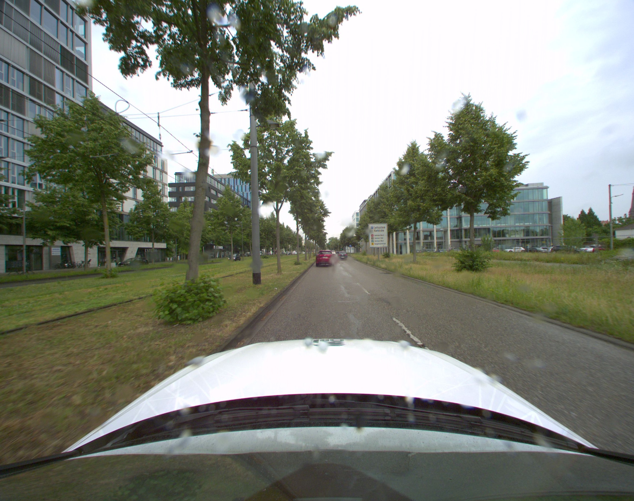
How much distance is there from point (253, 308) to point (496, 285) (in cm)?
791

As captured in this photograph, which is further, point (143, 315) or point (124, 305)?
point (124, 305)

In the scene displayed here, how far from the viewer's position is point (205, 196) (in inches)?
200

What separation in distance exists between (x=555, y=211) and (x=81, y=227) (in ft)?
333

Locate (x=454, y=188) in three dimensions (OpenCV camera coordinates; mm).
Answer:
(8407, -3744, 14944)

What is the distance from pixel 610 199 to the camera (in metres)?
29.4

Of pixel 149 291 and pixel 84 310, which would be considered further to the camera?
pixel 149 291

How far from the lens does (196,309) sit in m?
4.75

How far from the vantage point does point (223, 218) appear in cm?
3272

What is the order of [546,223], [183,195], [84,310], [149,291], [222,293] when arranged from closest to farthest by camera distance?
[183,195] < [222,293] < [84,310] < [149,291] < [546,223]

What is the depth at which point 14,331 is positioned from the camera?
15.4 ft

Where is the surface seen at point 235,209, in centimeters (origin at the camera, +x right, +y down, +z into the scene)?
(-1248, -577, 3456)

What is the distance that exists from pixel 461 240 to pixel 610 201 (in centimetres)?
4163

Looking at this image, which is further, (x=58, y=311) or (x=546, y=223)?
(x=546, y=223)

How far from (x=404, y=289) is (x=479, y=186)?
8988mm

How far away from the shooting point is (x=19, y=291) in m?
10.2

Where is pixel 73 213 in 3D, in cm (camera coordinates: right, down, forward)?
(-2619, -366, 2502)

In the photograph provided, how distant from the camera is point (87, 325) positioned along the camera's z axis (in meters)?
4.98

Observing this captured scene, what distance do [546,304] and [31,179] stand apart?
74.6 feet

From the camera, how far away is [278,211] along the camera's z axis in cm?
1474

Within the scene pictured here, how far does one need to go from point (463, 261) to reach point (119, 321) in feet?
53.0

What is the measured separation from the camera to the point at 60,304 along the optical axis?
7.02 metres

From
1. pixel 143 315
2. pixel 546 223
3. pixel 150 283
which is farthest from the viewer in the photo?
pixel 546 223
